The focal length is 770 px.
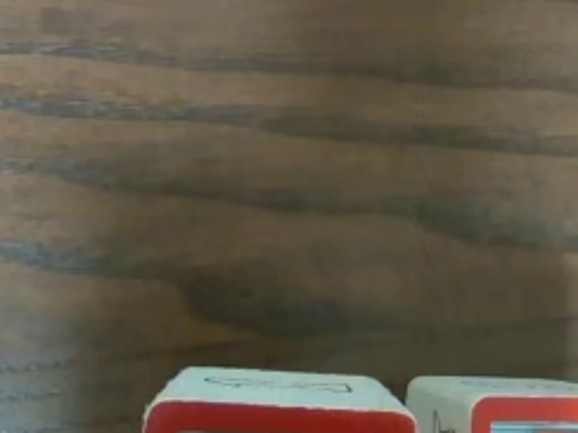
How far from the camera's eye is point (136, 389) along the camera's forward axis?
0.422 feet

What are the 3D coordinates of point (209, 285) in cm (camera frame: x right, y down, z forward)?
(-1.4, 1.2, 13.2)

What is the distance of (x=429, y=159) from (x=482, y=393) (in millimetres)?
48

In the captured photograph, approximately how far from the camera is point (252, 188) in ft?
0.45

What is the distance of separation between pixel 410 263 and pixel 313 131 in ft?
0.10

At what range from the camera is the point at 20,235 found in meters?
0.13

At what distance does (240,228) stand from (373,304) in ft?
0.09

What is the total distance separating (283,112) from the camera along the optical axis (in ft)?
0.45

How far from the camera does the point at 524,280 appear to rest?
0.462 ft

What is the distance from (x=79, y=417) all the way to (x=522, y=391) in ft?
0.23

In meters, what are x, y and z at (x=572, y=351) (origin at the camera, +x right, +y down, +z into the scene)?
(0.051, 0.025, 0.140)

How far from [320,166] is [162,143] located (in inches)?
1.11

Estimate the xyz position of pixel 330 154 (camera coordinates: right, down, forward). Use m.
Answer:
(0.007, -0.011, 0.138)

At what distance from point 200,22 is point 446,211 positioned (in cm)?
5.6

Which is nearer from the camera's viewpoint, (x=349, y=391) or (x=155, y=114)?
(x=349, y=391)

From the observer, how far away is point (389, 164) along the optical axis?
14.0 cm

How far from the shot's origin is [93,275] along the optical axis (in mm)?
130

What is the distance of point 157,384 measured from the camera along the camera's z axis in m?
0.13

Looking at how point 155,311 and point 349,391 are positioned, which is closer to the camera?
point 349,391

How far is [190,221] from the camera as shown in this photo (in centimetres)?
13.3

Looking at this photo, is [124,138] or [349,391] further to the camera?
[124,138]
